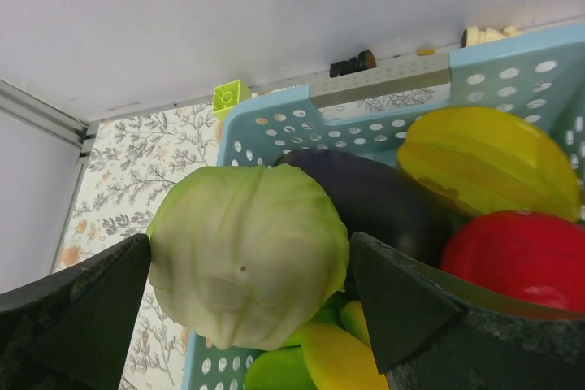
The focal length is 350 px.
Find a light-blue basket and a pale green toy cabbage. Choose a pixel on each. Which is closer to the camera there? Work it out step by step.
Light-blue basket: at (525, 75), depth ≈ 18.0 cm
Pale green toy cabbage: at (247, 231), depth ≈ 12.9 cm
Depths: 12.9 < 18.0
Closer to the camera: pale green toy cabbage
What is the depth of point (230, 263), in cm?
12.6
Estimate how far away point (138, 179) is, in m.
0.41
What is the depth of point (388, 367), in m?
0.11
